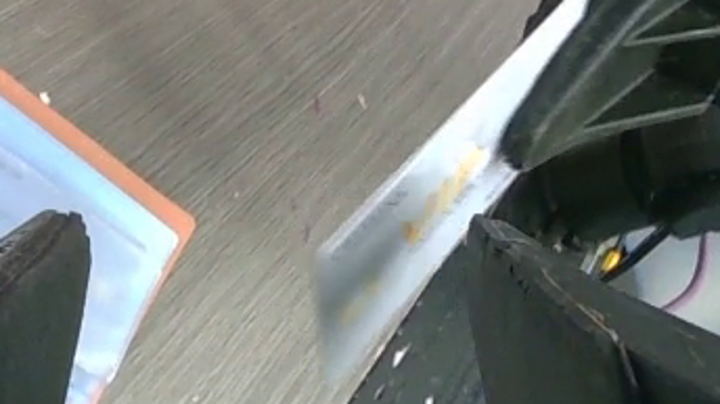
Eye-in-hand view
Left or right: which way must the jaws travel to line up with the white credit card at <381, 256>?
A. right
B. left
A.
